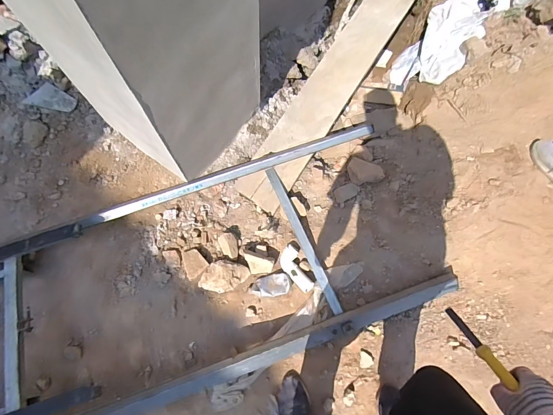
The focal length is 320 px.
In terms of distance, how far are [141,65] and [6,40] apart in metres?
1.17

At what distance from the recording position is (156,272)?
4.238ft

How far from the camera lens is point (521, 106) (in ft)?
4.63

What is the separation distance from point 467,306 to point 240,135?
3.898 ft

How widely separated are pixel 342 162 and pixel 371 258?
502mm

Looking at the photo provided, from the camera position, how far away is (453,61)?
1543 mm

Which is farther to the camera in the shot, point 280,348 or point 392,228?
point 392,228

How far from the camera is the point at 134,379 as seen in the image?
1.17 metres

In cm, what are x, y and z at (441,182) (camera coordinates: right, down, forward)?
(70.3, -10.5, 134.6)

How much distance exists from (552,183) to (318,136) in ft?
3.11

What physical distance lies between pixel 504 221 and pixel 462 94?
0.64 m

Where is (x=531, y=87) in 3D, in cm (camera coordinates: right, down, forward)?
(115.6, -54.5, 143.3)

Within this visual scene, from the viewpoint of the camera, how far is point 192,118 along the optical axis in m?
1.14

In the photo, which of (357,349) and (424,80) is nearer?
(357,349)

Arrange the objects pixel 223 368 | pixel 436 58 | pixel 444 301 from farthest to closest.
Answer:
1. pixel 436 58
2. pixel 444 301
3. pixel 223 368

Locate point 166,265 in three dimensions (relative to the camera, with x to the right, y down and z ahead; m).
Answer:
(-0.450, 0.238, 1.293)

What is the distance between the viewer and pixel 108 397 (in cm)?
114.1

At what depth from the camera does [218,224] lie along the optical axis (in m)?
1.36

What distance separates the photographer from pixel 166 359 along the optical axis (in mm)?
1192

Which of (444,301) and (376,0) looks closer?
(444,301)

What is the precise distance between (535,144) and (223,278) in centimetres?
138.2

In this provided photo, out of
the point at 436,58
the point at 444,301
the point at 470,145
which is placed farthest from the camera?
the point at 436,58

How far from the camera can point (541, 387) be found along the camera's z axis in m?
0.43
